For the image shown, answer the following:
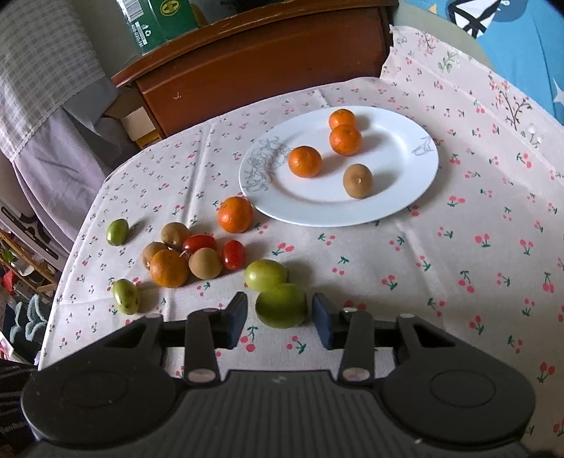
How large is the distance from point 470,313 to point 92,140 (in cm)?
72.2

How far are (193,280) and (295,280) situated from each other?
0.087m

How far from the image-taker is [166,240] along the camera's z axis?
0.229m

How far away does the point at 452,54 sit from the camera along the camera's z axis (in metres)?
0.195

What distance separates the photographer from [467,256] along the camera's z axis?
0.151 metres

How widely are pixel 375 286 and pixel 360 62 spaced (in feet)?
1.261

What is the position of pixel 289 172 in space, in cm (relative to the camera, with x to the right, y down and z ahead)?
(1.2, -6.5, 26.1)

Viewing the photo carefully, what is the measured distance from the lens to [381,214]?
18.5 cm

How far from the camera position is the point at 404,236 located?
0.589 ft

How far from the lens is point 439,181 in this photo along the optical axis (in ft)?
0.666

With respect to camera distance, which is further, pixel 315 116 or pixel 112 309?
pixel 315 116

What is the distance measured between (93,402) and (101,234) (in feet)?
1.129

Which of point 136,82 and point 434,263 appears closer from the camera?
point 434,263

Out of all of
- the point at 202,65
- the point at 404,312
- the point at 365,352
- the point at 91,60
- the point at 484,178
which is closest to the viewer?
the point at 365,352

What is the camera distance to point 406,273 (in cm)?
16.1

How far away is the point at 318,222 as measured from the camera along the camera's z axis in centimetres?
19.7

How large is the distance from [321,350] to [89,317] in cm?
24.1

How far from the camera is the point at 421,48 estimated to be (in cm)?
24.9

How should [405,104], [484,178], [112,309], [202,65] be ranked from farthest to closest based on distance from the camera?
[202,65]
[405,104]
[112,309]
[484,178]

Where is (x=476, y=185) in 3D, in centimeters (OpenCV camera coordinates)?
(17.9, -4.6, 18.5)

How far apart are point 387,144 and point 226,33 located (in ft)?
0.935

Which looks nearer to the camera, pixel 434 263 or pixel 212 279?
pixel 434 263

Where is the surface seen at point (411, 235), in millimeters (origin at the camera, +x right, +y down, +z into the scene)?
(99, -1, 178)
